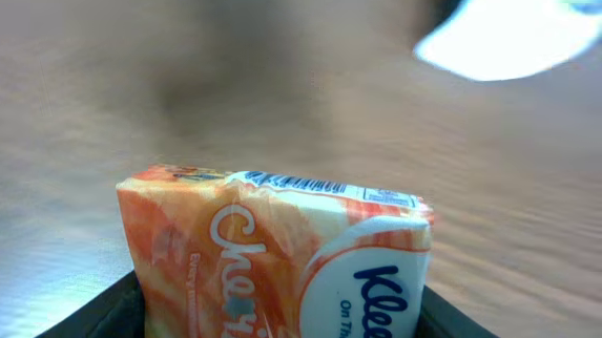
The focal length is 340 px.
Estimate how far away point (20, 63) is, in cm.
20.4
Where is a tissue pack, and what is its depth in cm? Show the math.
Position in the image: (276, 253)
Endpoints: (131, 256), (428, 256)
Size in pixels = 428 - 131 = 297 px
Actual size: about 6.4 cm
Distance from the camera = focal length * actual size / size in pixels = 340 * 6.4 / 297 = 7.3 cm
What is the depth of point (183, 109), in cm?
23.8
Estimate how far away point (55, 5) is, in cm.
21.7
